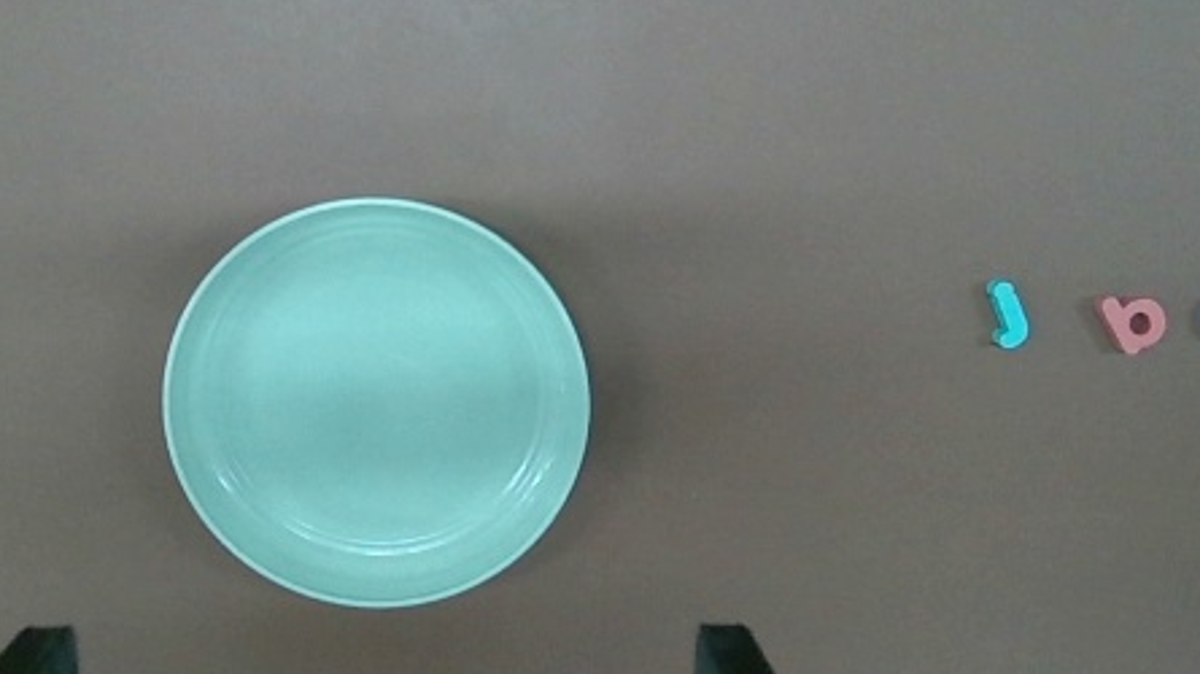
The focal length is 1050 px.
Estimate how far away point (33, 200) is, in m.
0.495
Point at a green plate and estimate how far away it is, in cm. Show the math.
Location: (378, 392)
Opposite edges: (163, 403), (589, 403)
Size in the image = 589 - 163 = 426 px
Physical size: about 19.8 cm
Distance from the camera = focal length * physical size / size in the image = 1050 * 19.8 / 426 = 48.8 cm
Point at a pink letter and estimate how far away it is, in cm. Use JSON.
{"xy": [1133, 322], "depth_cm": 50.4}
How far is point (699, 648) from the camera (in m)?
0.152
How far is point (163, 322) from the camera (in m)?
0.505
